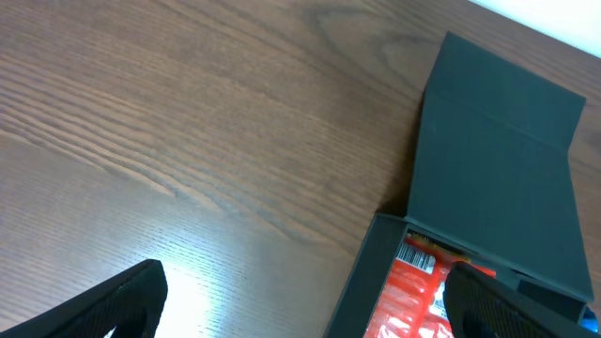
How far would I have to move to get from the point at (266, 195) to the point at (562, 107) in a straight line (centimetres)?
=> 39.2 centimetres
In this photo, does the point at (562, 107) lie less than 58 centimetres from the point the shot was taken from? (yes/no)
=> yes
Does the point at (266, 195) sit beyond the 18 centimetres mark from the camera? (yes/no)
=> yes
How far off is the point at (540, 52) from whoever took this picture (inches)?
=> 15.3 inches
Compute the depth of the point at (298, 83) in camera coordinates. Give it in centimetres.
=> 35.5 centimetres
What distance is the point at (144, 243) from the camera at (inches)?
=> 13.0 inches
